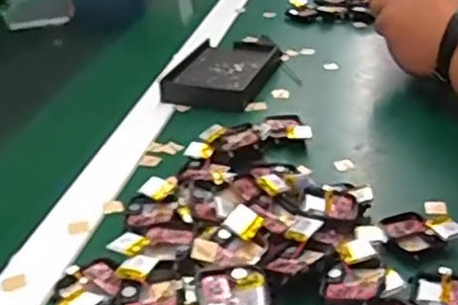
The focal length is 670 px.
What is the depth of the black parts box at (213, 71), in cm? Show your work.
Endpoints: (160, 80), (274, 72)
Physical size ~ 12.5 cm
Apparent size = sqrt((274 - 160)**2 + (80 - 72)**2) = 114 px
Depth = focal length * physical size / apparent size = 670 * 12.5 / 114 = 73.5 cm
